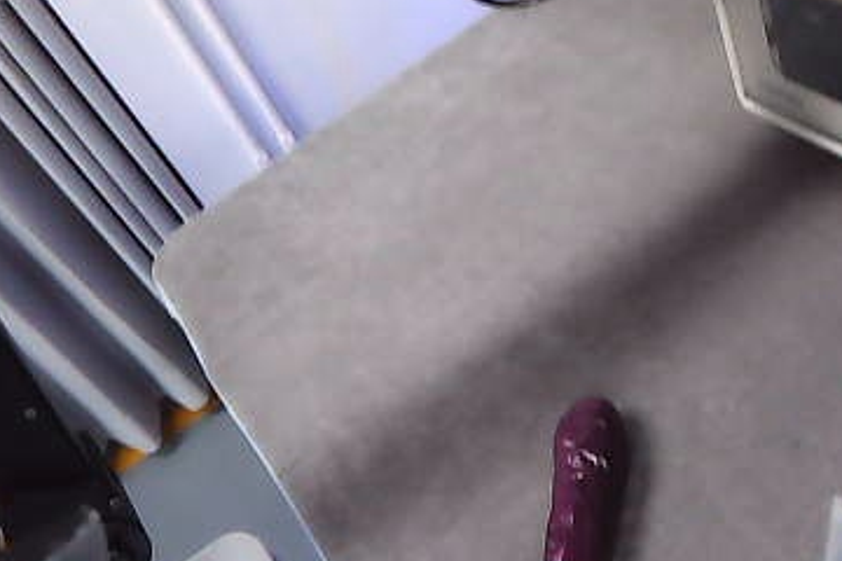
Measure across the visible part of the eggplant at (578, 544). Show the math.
Actual size ≈ 3.7 cm
Opposite edges: (545, 542), (612, 548)
Apparent size = √((612 - 545)² + (548 - 542)²) = 67 px
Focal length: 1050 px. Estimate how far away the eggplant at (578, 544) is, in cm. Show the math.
Depth = focal length × actual size / apparent size = 1050 × 3.7 / 67 = 58.0 cm
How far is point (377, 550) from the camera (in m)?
0.641
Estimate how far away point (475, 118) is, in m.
0.883
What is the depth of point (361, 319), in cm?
77.7
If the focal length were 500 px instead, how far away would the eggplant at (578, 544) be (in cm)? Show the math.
Depth = focal length × actual size / apparent size = 500 × 3.7 / 67 = 27.6 cm
